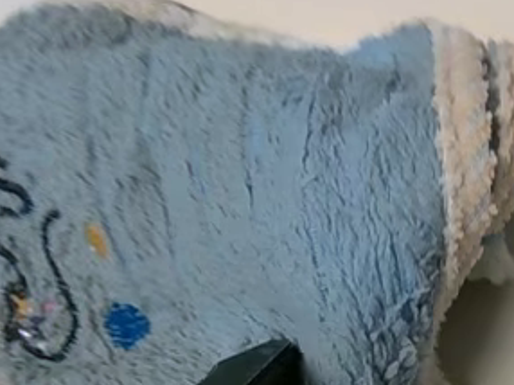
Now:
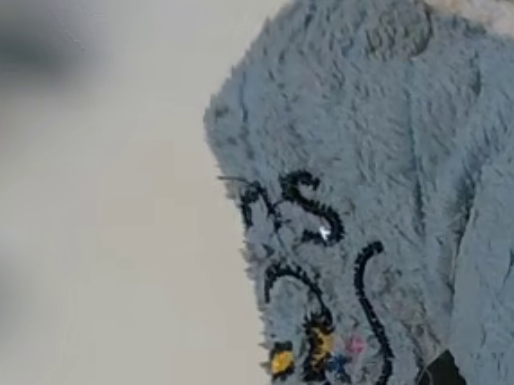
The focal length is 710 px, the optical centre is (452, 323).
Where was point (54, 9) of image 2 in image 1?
out of view
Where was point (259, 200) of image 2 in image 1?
moved
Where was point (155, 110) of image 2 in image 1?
out of view
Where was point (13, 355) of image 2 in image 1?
out of view
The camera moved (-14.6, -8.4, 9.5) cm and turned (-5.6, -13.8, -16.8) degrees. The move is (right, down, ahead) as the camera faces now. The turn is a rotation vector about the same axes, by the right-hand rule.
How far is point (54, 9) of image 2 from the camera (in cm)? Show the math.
In image 1: out of view, so can't triangulate
Depth by eye: about 22.3 cm
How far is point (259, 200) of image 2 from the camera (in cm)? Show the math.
In image 1: it moved, so can't triangulate
Depth by eye: about 12.8 cm
